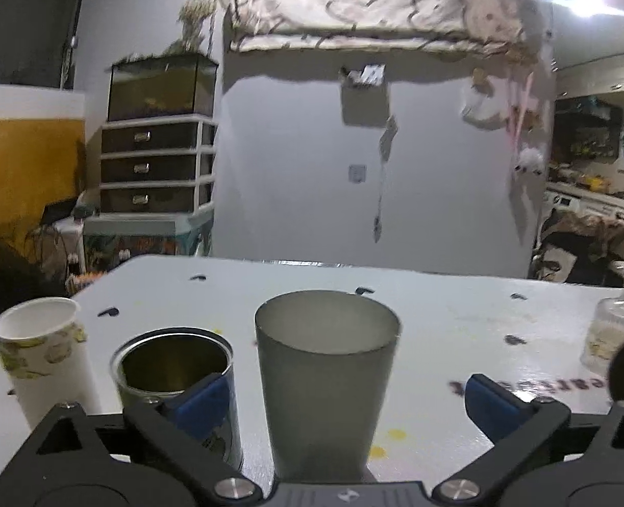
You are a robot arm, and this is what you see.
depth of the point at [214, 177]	1.221 m
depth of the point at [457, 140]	1.143 m
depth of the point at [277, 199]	1.254 m
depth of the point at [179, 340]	0.234 m
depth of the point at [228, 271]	0.611 m
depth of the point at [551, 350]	0.381 m
